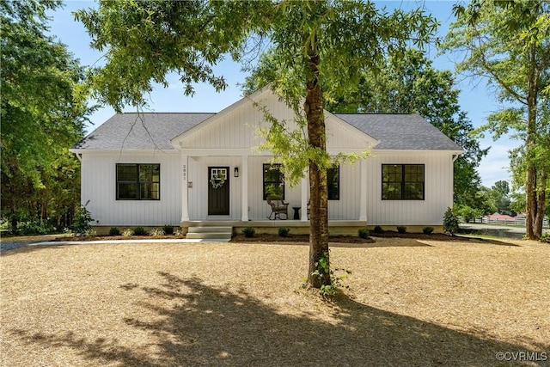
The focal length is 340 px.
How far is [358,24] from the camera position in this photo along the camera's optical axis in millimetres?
4441

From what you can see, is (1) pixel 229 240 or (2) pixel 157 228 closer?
(1) pixel 229 240

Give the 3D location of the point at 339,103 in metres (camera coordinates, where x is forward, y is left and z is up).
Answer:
(26.50, -5.02, 6.19)

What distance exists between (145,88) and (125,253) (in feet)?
15.4

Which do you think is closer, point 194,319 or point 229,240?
point 194,319

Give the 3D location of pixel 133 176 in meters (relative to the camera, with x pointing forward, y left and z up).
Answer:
(13.52, 5.59, 0.27)

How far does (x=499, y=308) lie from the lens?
5.23 meters

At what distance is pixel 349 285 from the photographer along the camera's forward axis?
6.32 m

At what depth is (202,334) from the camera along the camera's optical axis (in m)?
4.25

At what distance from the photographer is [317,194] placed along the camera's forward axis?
5.82 metres

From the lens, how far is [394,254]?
8.91 metres

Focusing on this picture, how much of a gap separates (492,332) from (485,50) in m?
13.4

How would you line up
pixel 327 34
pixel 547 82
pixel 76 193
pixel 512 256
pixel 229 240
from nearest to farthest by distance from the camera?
pixel 327 34 → pixel 512 256 → pixel 229 240 → pixel 547 82 → pixel 76 193

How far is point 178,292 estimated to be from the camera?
5.79 meters

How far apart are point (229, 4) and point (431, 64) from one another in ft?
96.2

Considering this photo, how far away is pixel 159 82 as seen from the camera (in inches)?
246

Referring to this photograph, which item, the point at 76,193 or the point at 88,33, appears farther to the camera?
the point at 76,193

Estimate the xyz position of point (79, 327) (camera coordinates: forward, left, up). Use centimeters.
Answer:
(438, 250, -185)

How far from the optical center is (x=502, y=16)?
36.8 ft

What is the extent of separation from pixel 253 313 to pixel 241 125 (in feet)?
27.8

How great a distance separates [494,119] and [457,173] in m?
10.4

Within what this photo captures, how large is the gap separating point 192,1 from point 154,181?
30.7 ft

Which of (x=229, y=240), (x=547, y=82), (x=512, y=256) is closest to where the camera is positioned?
(x=512, y=256)
